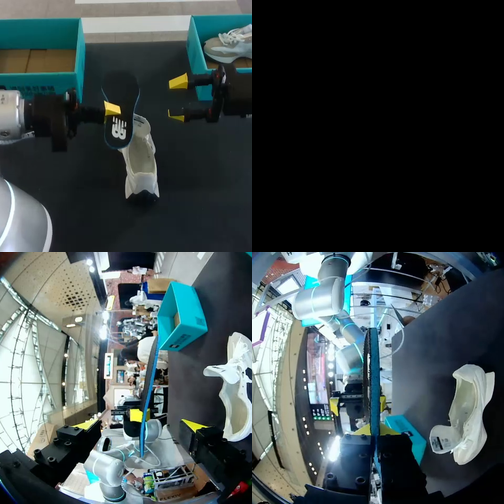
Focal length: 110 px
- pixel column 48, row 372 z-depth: 4.15 m
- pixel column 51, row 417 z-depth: 4.05 m
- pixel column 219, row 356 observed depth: 0.29 m
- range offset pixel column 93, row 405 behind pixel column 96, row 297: 2.01 m
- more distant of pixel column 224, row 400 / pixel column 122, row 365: Pixel column 122, row 365
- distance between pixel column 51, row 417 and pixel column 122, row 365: 4.60 m
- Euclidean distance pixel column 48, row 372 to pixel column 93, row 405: 3.60 m
